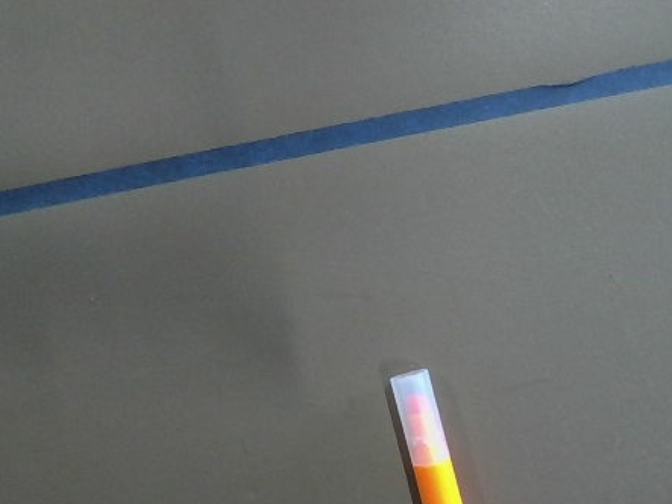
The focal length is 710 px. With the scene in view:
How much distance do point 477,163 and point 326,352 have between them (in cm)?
9.9

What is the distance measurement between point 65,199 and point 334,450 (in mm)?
149

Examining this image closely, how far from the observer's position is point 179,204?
0.960 feet

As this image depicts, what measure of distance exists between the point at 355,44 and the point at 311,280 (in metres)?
0.099

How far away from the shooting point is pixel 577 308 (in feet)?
0.928

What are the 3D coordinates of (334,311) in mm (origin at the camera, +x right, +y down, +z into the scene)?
(-1, 24, 287)

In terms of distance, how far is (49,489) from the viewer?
0.940ft

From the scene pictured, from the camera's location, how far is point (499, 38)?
0.292 metres

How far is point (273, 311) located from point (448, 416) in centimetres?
8.3

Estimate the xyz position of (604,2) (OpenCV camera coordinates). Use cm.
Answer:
(11.1, -10.4, 29.1)

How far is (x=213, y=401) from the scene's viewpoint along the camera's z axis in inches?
11.28

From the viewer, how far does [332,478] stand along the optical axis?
28.2 centimetres

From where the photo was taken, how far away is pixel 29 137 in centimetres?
29.7

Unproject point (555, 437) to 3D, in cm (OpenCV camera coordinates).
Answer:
(8.9, 7.5, 28.0)

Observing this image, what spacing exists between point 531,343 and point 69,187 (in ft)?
0.654

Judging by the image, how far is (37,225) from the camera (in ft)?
0.966

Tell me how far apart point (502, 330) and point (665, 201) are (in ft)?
0.280

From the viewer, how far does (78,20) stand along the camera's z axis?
0.300 meters
